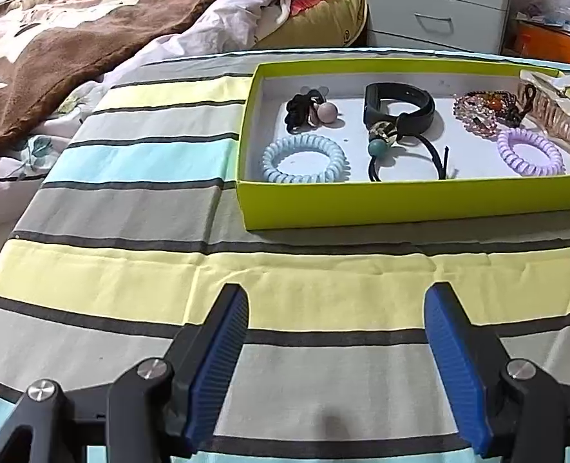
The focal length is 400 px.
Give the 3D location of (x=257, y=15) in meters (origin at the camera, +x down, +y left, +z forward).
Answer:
(-0.436, 0.066, 0.723)

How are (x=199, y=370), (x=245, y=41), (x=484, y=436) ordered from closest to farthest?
(x=484, y=436) → (x=199, y=370) → (x=245, y=41)

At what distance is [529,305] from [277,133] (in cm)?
20.1

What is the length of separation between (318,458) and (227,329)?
0.077 metres

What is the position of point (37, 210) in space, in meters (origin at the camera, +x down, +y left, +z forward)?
(-0.010, 0.180, 0.245)

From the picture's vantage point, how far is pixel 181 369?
8.4 cm

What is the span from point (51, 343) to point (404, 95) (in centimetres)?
30.2

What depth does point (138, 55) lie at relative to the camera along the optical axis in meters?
0.533

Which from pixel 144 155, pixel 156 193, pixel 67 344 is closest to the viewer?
pixel 67 344

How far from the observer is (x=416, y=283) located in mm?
189

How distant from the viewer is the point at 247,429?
0.148 meters

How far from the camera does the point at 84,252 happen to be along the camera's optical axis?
0.218 m

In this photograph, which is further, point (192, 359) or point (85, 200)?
point (85, 200)

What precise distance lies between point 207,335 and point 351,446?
0.086 metres

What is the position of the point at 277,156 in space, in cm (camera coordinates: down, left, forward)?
(-4.8, 0.5, 25.6)

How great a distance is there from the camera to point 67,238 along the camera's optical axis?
22.6 centimetres

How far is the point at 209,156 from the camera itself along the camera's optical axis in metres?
0.269

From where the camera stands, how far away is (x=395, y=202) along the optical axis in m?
0.200

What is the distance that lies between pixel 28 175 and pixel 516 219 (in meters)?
0.504

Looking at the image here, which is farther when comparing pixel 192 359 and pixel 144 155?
pixel 144 155

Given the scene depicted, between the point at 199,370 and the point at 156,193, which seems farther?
the point at 156,193

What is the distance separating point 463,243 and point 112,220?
0.687ft

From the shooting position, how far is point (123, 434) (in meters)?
0.064
